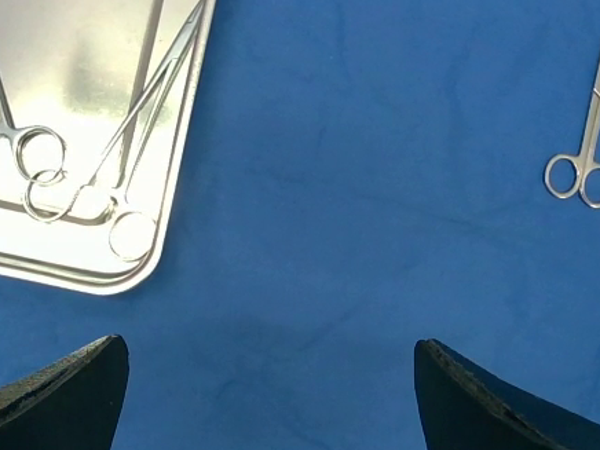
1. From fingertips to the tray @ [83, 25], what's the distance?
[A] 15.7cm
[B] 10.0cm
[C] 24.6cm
[C]
